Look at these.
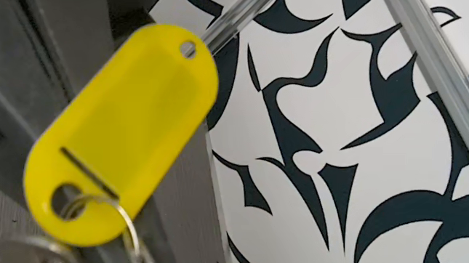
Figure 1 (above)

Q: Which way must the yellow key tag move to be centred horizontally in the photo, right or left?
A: right
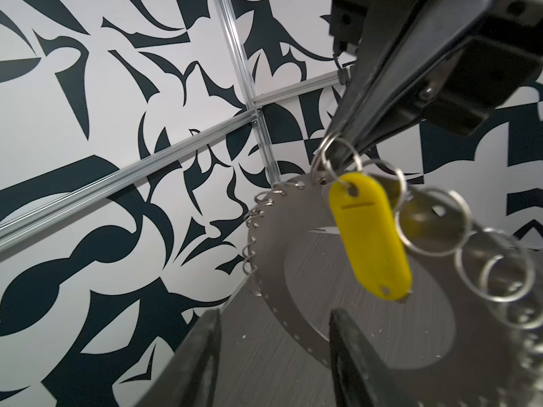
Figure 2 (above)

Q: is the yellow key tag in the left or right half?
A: right
